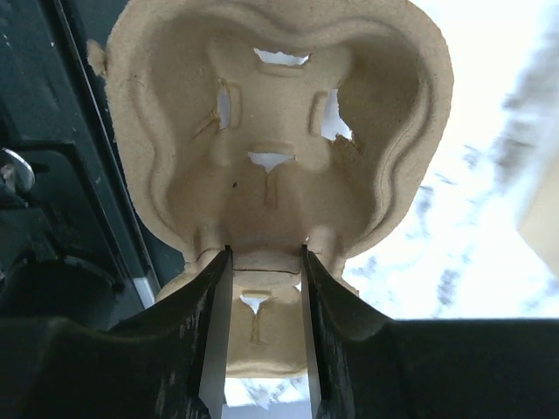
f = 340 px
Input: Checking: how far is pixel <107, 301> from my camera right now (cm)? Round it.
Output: 24 cm
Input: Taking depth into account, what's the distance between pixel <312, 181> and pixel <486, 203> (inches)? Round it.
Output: 6 in
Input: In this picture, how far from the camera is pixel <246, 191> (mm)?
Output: 153 mm
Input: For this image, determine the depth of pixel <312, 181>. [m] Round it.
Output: 0.16 m
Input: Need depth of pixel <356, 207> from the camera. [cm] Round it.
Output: 14 cm
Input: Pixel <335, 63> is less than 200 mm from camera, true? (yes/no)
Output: yes
